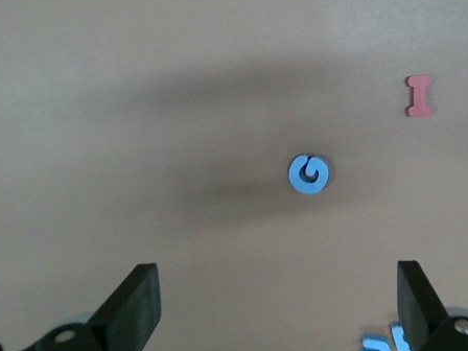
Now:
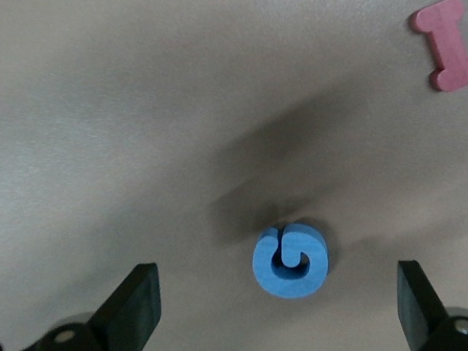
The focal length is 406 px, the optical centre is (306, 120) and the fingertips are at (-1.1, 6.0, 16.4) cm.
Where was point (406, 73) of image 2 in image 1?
[396, 102]
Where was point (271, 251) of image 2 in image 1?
[301, 163]
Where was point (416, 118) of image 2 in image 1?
[394, 124]
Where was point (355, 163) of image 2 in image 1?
[356, 132]
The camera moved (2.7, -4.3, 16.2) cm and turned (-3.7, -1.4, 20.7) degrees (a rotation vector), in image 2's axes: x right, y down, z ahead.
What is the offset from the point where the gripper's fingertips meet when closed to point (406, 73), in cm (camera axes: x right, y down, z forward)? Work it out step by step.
Same point in image 1: (396, 102)
Lens distortion: small, but the point shifts too little to triangulate reliably
Depth by eye: about 15.4 cm
Right of the camera = (x - centre x) * depth / focal length = (406 - 306) * 15.4 / 406 = 3.8 cm
Down from the camera = (y - centre y) * depth / focal length = (73 - 120) * 15.4 / 406 = -1.8 cm
From the fingertips = (right, down, depth) - fingertips = (3.8, -1.8, 15.4) - (-1.1, 6.0, 16.4) = (4.9, -7.8, -1.0) cm
Would the fingertips close on that exact spot? no
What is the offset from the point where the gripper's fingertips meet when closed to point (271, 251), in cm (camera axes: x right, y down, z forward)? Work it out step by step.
Same point in image 1: (301, 163)
Lens distortion: small
Corrected for the turn = (301, 163) rotated by (3.7, 1.4, -20.7) degrees = (321, 134)
Shift in y = 134 - 251 = -117 px
Pixels from centre = 134 - 120 = 14 px
Depth = (focal length * move down - pixels from centre * move ahead) / shift = (406 * (-4.3) - 14 * 16.2) / (-117) = (-1745.8 - 226.8) / (-117) = -1972.6 / (-117) = 16.9 cm
Right of the camera = (x - centre x) * depth / focal length = (271 - 306) * 16.9 / 406 = -1.5 cm
Down from the camera = (y - centre y) * depth / focal length = (251 - 120) * 16.9 / 406 = 5.5 cm
From the fingertips = (right, down, depth) - fingertips = (-1.5, 5.5, 16.9) - (-1.1, 6.0, 16.4) = (-0.4, -0.5, 0.5) cm
Would the fingertips close on that exact spot? maybe
